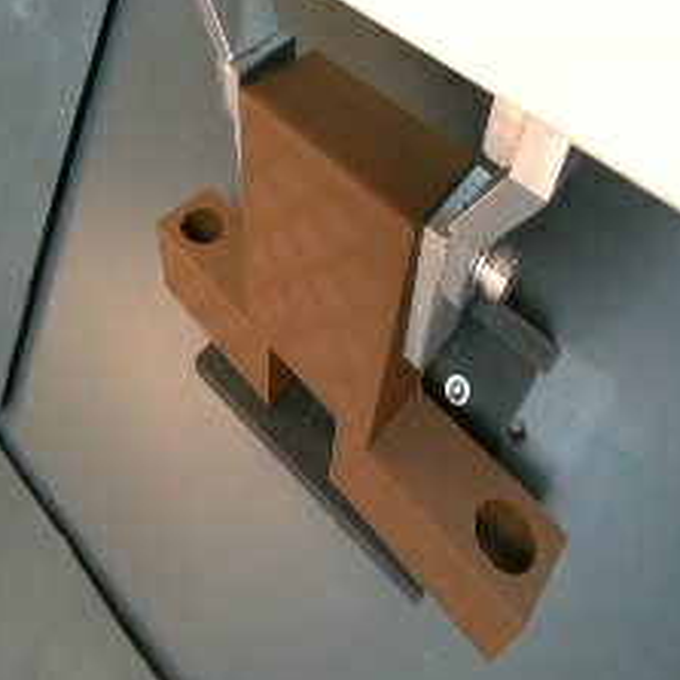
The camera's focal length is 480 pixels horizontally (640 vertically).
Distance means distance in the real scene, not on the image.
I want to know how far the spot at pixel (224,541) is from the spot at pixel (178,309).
Estimated: 9.8 centimeters.
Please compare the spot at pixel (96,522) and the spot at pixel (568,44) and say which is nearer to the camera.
The nearer one is the spot at pixel (568,44).
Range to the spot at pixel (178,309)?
Around 25.9 centimeters.
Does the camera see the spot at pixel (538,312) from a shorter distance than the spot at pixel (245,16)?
No
